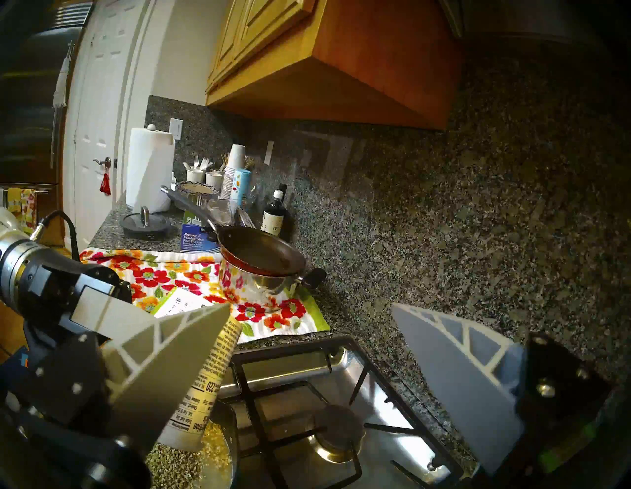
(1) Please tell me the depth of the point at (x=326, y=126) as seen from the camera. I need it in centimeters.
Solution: Approximately 72.8 cm
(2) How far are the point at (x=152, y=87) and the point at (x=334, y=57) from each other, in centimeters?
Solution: Approximately 139.5 cm
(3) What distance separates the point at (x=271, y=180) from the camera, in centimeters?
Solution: Approximately 109.9 cm
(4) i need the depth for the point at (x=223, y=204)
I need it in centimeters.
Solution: Approximately 88.8 cm
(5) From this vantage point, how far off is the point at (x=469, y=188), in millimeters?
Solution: Approximately 359 mm
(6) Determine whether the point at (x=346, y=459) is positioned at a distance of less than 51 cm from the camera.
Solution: Yes
